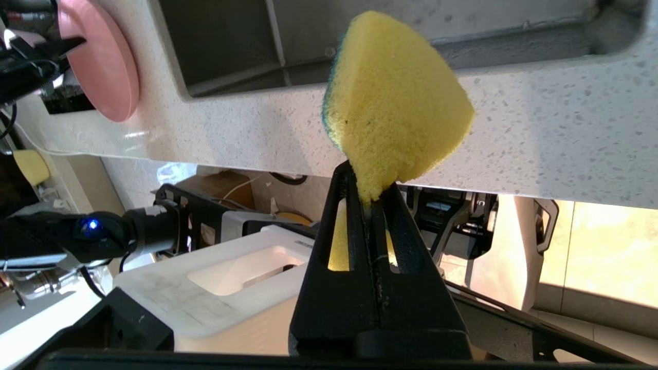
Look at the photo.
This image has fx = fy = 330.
* **the spot at pixel (150, 25) z-depth:** 45.8 cm
* **deeper of the spot at pixel (501, 89) and the spot at pixel (322, 43):** the spot at pixel (322, 43)
* **estimated depth of the spot at pixel (590, 352):** 30.0 cm
* **the spot at pixel (588, 159) depth value:** 23.0 cm
* **the spot at pixel (512, 336)-the spot at pixel (68, 235) closer to camera:** the spot at pixel (512, 336)
